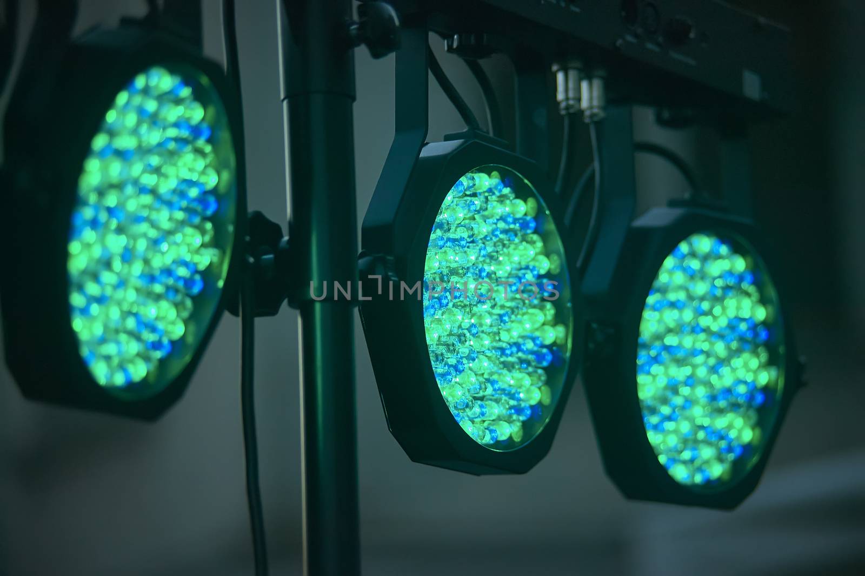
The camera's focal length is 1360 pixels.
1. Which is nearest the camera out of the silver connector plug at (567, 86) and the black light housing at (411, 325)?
black light housing
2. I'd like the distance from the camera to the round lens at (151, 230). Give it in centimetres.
69.8
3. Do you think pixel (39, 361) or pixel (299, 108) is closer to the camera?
pixel (39, 361)
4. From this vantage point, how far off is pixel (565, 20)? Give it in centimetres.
88.9
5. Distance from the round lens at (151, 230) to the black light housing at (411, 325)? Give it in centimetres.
16.0
